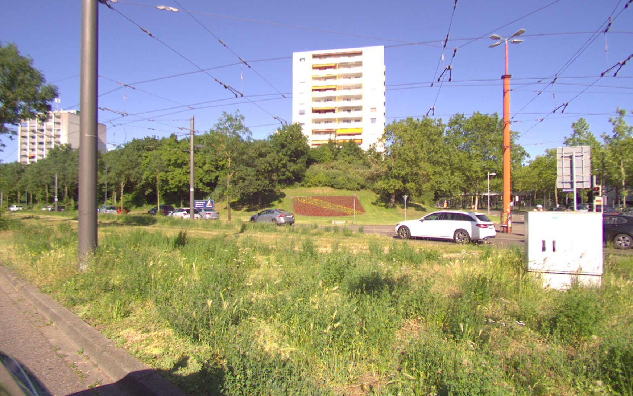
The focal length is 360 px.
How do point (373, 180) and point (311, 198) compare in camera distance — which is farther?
point (373, 180)

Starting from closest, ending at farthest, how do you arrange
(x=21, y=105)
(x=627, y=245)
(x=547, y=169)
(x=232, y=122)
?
(x=627, y=245), (x=21, y=105), (x=232, y=122), (x=547, y=169)

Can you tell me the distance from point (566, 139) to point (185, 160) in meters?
57.7

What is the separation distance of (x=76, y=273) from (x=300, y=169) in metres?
46.3

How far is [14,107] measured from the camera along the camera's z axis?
14974mm

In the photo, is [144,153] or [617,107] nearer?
[617,107]

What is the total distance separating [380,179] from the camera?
53198 millimetres

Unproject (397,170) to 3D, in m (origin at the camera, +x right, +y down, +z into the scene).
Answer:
(9.93, -3.26, 44.15)

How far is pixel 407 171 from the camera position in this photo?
44.0 meters

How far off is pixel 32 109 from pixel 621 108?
58270 mm

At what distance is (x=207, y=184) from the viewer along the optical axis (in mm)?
61000

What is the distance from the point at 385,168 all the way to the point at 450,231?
34.8 m

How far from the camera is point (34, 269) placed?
656 centimetres

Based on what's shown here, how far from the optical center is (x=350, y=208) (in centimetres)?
4609

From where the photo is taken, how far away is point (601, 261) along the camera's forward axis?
20.7 ft

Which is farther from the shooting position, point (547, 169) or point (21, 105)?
point (547, 169)

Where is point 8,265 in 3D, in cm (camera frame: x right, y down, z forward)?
(-703, 149, 820)

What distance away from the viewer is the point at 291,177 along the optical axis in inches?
2058

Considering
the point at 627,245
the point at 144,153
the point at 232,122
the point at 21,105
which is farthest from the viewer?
the point at 144,153

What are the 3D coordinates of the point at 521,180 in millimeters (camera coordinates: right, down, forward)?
(44629, -3582, 79318)

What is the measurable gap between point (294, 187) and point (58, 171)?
3300cm

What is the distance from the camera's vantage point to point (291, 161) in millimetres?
54078

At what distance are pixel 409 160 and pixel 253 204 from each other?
2151 cm
